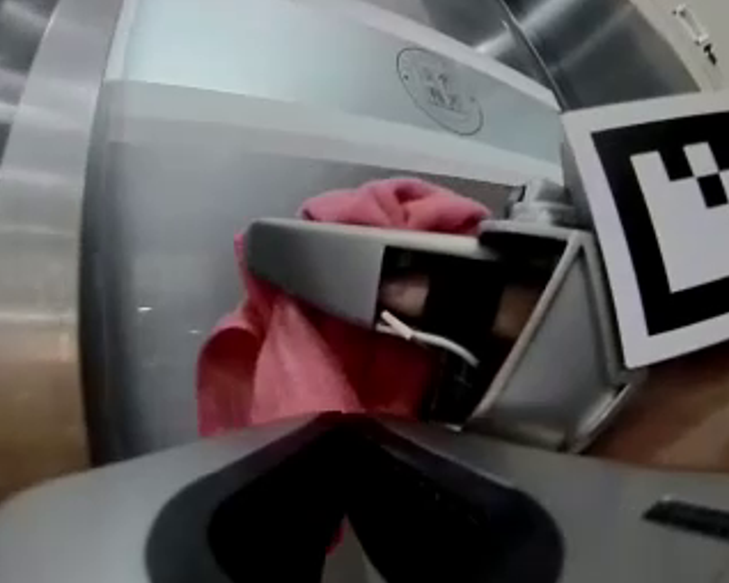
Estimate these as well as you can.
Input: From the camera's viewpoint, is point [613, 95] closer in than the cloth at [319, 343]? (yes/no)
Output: no
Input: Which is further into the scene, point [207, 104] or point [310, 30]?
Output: point [310, 30]
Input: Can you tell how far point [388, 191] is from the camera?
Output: about 13.0 cm
